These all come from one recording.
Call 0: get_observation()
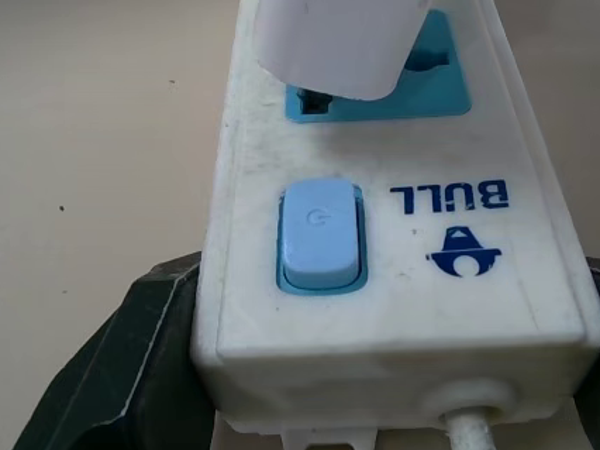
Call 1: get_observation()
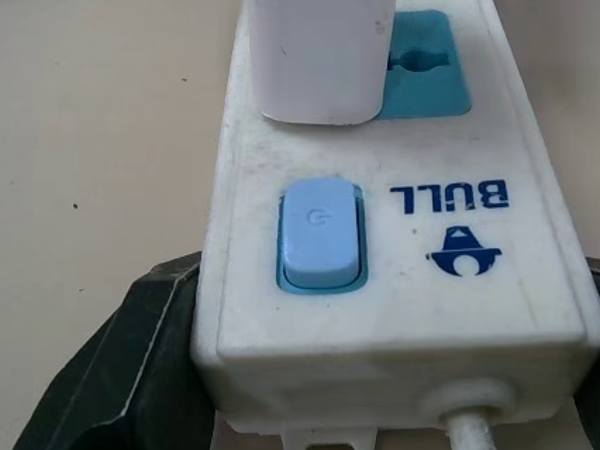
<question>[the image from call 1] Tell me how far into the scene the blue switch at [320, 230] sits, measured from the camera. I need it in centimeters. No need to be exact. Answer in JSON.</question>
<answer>{"estimate_cm": 8}</answer>
